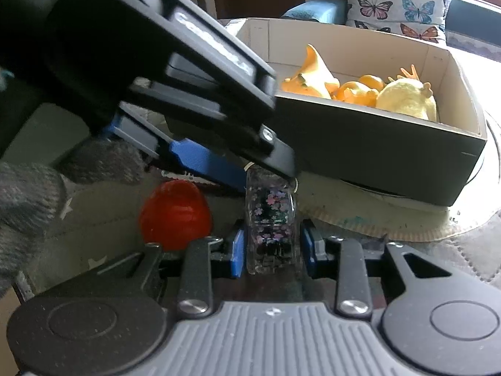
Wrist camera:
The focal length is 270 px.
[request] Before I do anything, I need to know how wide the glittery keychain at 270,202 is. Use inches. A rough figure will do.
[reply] About 1 in.
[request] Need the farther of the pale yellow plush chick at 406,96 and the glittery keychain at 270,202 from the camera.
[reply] The pale yellow plush chick, by depth.
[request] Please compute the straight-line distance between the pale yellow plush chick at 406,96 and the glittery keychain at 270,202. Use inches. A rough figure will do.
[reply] ~6 in
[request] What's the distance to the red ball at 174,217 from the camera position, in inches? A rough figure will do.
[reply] I'd say 7 in.
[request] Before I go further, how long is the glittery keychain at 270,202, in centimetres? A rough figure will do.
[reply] Somewhere around 5 cm.
